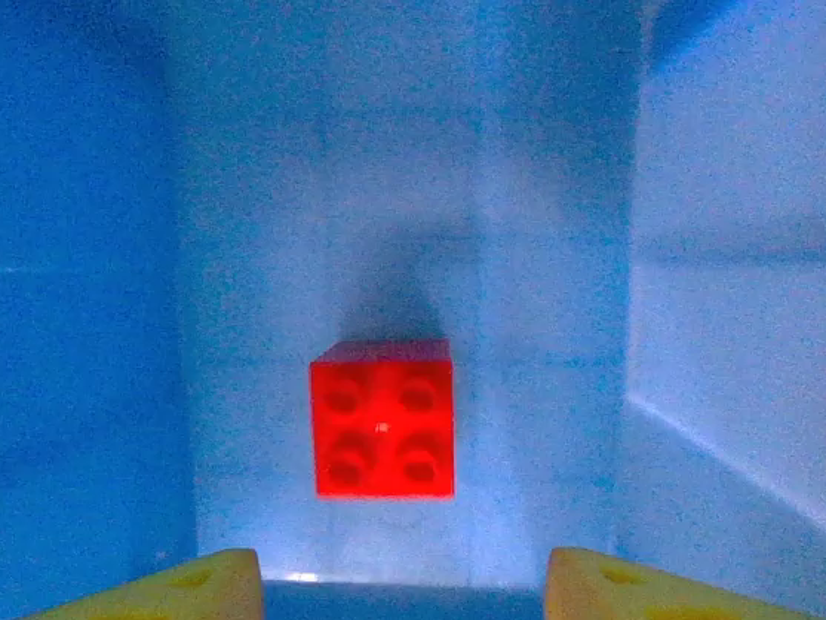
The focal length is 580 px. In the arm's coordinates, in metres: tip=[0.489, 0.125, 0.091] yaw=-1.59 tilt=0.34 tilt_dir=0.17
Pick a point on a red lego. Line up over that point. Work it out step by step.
Red lego: pixel (383, 393)
Going straight down, the gripper lands at: (412, 496)
Gap right in the picture ≈ -0.006 m
Gap up in the picture ≈ 0.024 m
Picture right, in the arm's axes = (cos(yaw), sin(yaw)) = (cos(-1.59), sin(-1.59)) = (-0.019, -1.000)
Picture up, in the arm's axes = (-sin(yaw), cos(yaw)) = (1.000, -0.019)
Move = gap right * picture right + gap up * picture up = -0.006 * (-0.019, -1.000) + 0.024 * (1.000, -0.019) = (0.024, 0.006) m
Target = tip + move = (0.489, 0.125) + (0.024, 0.006) = (0.513, 0.131) m
Length of the move = sqrt(0.024^2 + 0.006^2) = 0.025 m
Already lined up (within 0.02 m)? 0.025 >= 0.02, so no
